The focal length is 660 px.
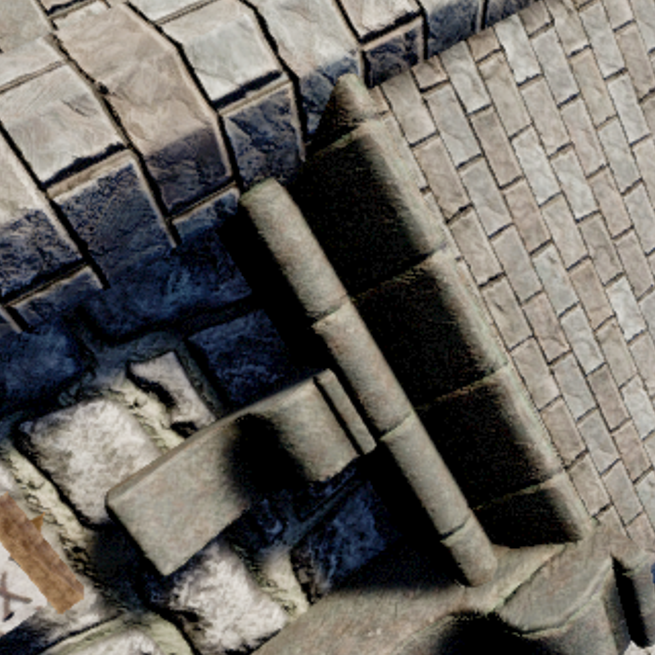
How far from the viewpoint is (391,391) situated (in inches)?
86.6

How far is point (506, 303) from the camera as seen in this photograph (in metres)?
2.29

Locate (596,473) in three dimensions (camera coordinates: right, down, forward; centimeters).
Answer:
(106, 58, 244)

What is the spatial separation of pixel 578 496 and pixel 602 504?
22 cm

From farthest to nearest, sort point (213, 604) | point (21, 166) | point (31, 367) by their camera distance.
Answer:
point (213, 604) > point (31, 367) > point (21, 166)

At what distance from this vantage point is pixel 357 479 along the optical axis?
8.52 ft

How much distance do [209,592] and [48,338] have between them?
1.07 metres

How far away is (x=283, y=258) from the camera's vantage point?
6.88ft

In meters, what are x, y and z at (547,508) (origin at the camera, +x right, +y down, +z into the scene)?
(0.80, 0.66, 2.26)

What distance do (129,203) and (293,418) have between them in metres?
0.81

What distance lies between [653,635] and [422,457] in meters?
1.14

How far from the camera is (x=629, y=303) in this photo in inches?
97.3

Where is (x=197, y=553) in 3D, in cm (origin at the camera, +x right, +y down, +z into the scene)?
(-47, 85, 240)

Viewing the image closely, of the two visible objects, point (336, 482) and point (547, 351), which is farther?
point (336, 482)

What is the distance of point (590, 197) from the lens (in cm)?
240

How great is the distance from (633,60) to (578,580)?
6.29ft

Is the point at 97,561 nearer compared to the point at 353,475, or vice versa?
the point at 97,561

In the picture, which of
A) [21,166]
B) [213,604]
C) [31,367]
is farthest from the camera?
[213,604]

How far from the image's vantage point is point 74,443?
90.4 inches

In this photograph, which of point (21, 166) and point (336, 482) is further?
point (336, 482)

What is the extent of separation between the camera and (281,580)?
8.18ft

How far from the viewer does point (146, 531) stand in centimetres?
216

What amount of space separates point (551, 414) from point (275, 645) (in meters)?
1.37
